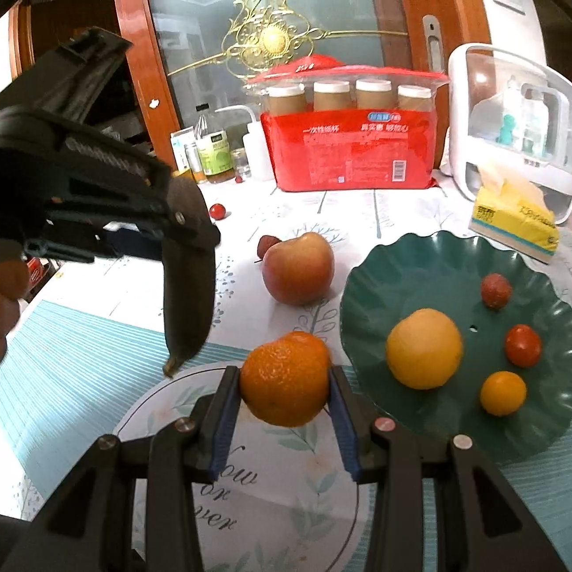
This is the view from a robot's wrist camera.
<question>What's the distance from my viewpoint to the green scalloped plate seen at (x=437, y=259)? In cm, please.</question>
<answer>It's about 25.0 centimeters away.</answer>
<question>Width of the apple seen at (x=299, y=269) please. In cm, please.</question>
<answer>Best guess: 6.2 centimeters.</answer>
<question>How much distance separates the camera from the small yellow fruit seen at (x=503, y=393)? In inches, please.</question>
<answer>Maybe 4.9 inches.</answer>
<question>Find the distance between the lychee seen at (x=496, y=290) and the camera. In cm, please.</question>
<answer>Approximately 18.1 centimeters.</answer>
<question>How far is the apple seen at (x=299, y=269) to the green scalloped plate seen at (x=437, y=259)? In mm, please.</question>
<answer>Around 154 millimeters.</answer>
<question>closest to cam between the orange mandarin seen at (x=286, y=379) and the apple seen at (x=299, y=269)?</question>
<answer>It looks like the orange mandarin is nearer.</answer>
